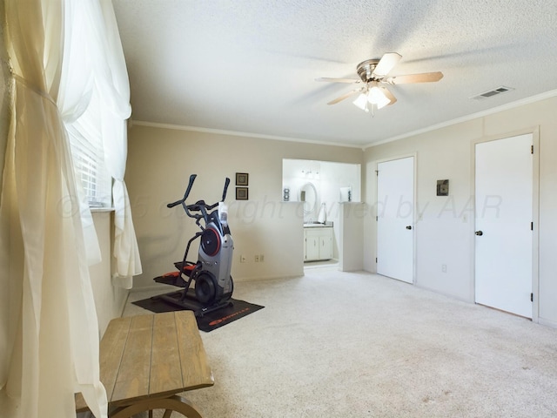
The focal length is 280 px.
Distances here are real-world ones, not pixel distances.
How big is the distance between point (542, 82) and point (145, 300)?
5001mm

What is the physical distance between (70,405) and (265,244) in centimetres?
411

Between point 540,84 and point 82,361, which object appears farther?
point 540,84

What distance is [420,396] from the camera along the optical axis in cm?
188

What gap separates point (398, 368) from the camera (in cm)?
219

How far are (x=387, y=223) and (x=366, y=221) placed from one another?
0.55 meters

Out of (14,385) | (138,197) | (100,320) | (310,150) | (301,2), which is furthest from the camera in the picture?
(310,150)

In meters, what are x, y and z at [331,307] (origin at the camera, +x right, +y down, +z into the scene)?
(0.66, 1.23, 3.53)

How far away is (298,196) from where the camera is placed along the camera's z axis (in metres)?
7.04

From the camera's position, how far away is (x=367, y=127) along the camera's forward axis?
4.33 m

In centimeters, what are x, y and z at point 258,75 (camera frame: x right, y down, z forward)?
(-18, -122, 258)

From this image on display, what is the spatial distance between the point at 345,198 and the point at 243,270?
9.11 ft

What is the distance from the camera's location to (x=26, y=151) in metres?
0.68

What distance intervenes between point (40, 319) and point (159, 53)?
2149mm

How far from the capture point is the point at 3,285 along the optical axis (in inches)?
25.6

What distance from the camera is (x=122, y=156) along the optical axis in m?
2.54

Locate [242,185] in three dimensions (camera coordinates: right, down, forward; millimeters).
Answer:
(-597, -395, 4680)

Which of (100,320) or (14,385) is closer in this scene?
(14,385)

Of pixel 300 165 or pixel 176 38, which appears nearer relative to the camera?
pixel 176 38

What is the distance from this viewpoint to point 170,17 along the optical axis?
1.79 metres

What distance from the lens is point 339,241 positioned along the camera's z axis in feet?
18.3

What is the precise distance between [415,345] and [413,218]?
2.44 meters

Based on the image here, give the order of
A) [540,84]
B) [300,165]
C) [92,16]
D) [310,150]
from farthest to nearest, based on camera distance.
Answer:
[300,165], [310,150], [540,84], [92,16]
